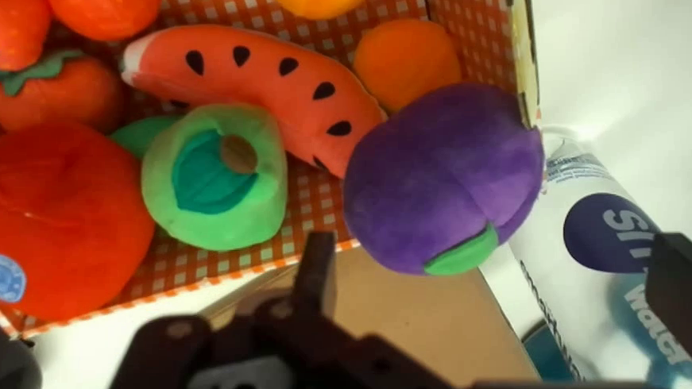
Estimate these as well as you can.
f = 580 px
Question: From the camera's point of view, how much farther is the spot at pixel (x=180, y=134) than the spot at pixel (x=349, y=340)? Roughly is fine.
Answer: Roughly 123 mm.

Question: Please report the distance between the lens and the spot at pixel (x=484, y=363). Roughly is fine.
Answer: Roughly 328 mm.

Question: What is the Euclidean distance between the spot at pixel (x=669, y=344) and the spot at pixel (x=180, y=134)? Roughly is fine.
Answer: Roughly 206 mm.

Question: Identify whichever of the spot at pixel (x=136, y=377) and the spot at pixel (x=669, y=344) lies farther from the camera.
Answer: The spot at pixel (x=669, y=344).

Question: Is the spot at pixel (x=279, y=327) or the spot at pixel (x=668, y=94) the nearer one?
Answer: The spot at pixel (x=279, y=327).

Question: What is the Euclidean distance between the spot at pixel (x=668, y=94) and the spot at pixel (x=484, y=363)? Roughly is fine.
Answer: Roughly 201 mm.

Question: Now find how far the spot at pixel (x=279, y=327) is from the spot at pixel (x=349, y=340). Roughly is fine.
Answer: Roughly 17 mm.

